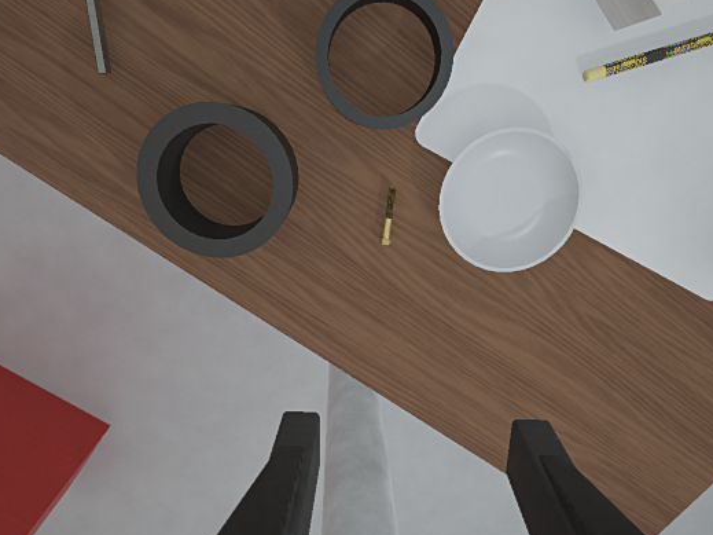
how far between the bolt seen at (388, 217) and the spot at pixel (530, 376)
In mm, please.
191 millimetres.
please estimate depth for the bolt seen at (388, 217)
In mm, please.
371 millimetres.
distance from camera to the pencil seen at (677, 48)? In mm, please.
342 millimetres.
